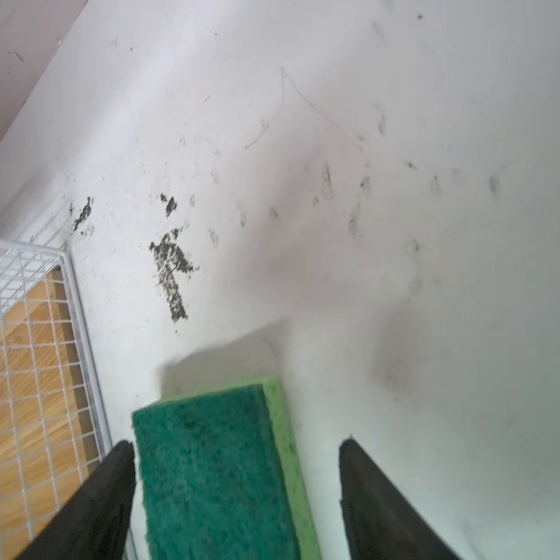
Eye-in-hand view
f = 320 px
the green sponge at pixel (226, 504) left-right offset from the jaws: Left: 0.3 cm
the green sponge at pixel (226, 504) offset above or below gripper aim (wrist camera): Down: 4.2 cm
the green sponge at pixel (226, 504) ahead of fingertips along the tool axis: 1.0 cm
